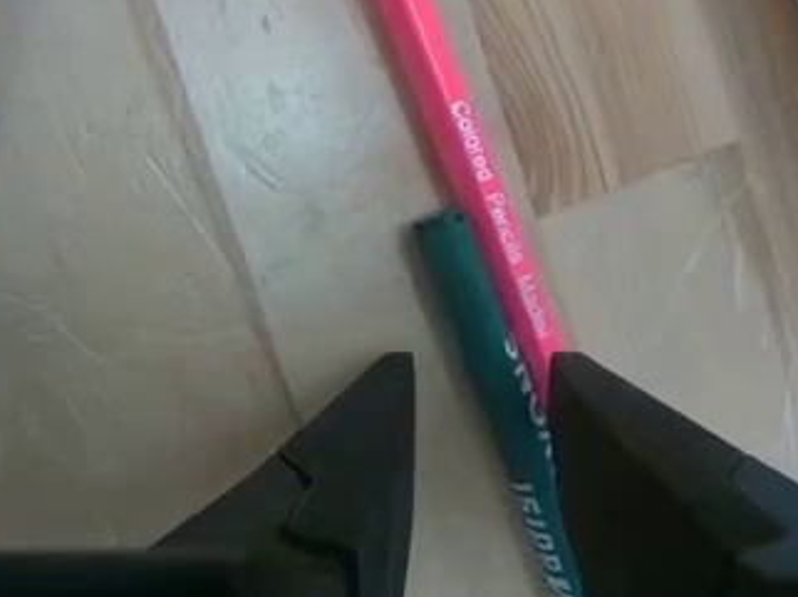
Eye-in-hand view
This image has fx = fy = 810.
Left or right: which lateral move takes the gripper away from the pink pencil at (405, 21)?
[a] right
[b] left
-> a
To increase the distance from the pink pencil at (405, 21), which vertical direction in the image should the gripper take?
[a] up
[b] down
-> b
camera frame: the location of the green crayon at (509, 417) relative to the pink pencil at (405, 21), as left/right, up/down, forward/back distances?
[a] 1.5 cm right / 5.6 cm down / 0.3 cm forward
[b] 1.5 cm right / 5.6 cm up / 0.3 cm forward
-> a
